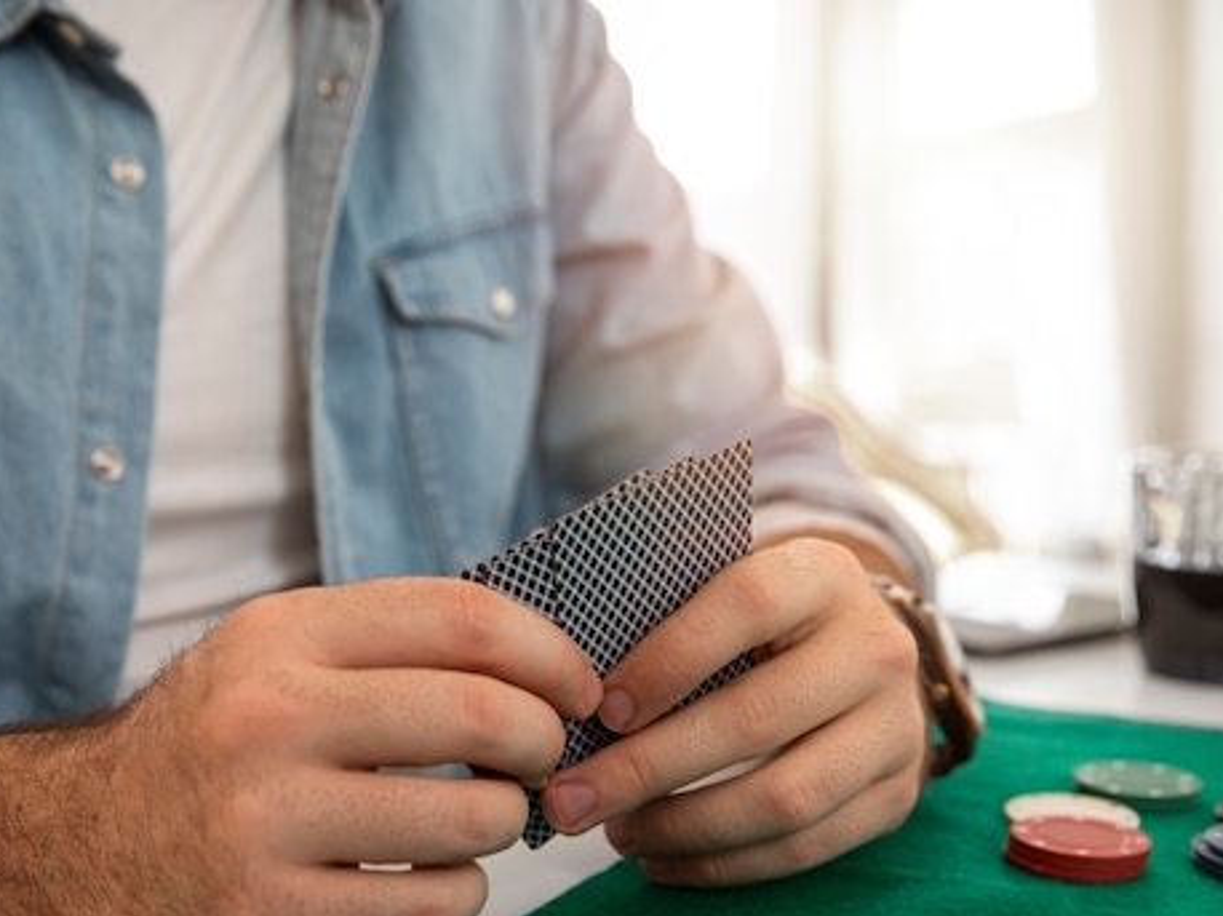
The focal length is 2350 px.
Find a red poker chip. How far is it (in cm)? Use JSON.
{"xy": [1077, 847], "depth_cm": 58.1}
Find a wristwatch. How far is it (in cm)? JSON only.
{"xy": [938, 676], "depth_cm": 67.0}
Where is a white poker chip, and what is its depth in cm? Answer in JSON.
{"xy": [1069, 807], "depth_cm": 62.0}
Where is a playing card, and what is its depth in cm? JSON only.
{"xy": [628, 570], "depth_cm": 54.3}
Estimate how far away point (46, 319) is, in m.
0.73
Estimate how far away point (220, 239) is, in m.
0.80
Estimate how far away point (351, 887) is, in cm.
51.1
